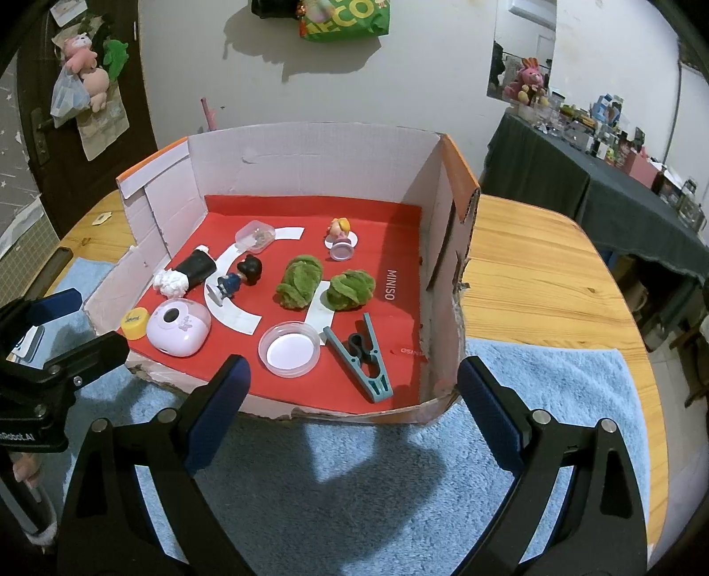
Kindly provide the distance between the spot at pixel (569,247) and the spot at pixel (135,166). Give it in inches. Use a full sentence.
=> The distance of the spot at pixel (569,247) from the spot at pixel (135,166) is about 18.8 inches.
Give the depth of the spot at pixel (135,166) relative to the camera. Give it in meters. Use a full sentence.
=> The spot at pixel (135,166) appears at a camera distance of 0.148 meters.
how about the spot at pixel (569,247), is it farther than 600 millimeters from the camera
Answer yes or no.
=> No
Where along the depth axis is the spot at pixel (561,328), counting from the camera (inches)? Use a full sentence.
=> Along the camera's viewing axis, the spot at pixel (561,328) is 7.4 inches out.
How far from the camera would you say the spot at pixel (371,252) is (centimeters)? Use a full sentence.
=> The spot at pixel (371,252) has a depth from the camera of 23.3 centimeters.
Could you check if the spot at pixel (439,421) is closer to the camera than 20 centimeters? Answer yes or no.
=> Yes
